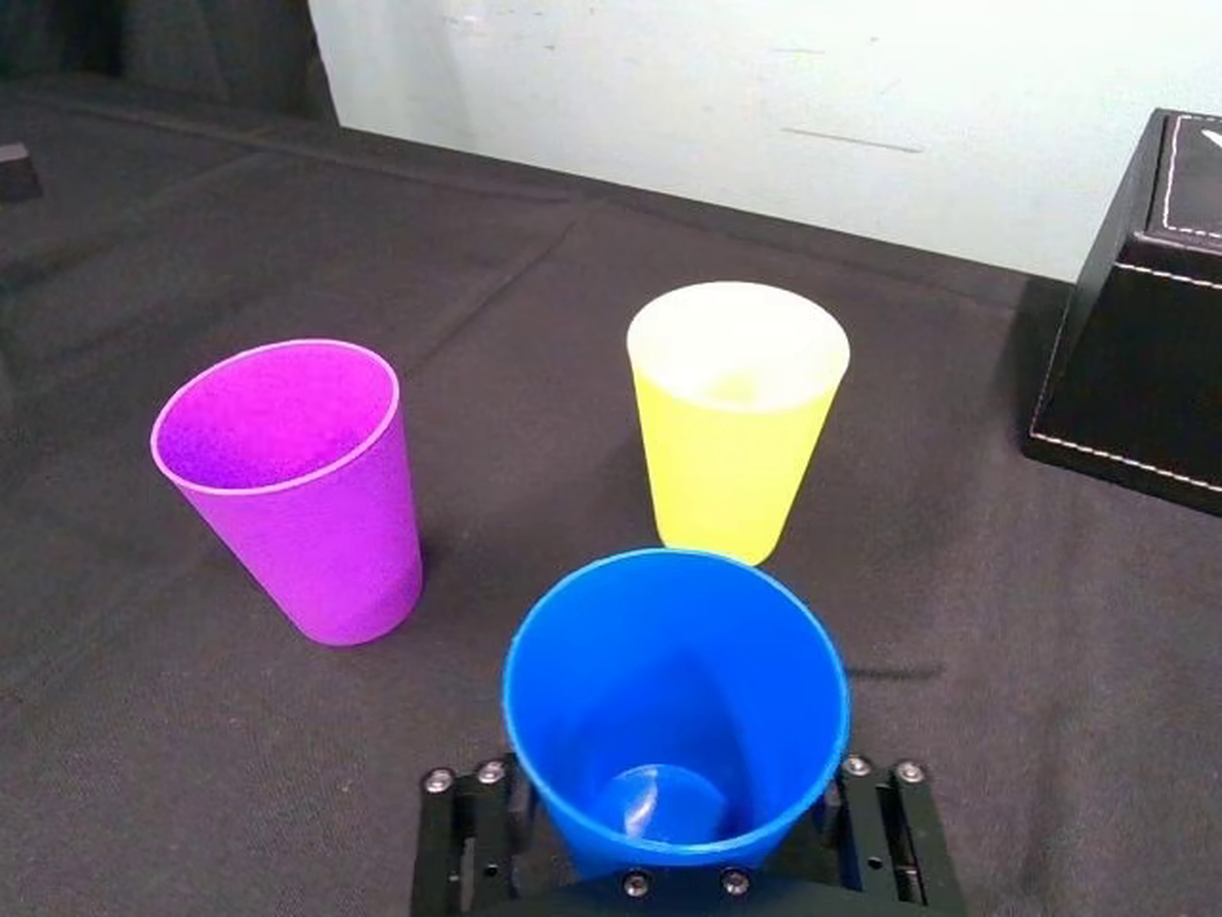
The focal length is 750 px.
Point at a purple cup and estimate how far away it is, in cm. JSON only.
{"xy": [281, 440], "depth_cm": 23.6}
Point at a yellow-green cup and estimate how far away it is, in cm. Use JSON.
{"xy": [739, 363], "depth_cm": 25.3}
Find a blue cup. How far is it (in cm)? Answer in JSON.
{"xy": [676, 688], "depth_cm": 17.9}
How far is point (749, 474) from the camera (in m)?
0.217
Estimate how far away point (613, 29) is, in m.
0.697
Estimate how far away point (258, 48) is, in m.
0.733
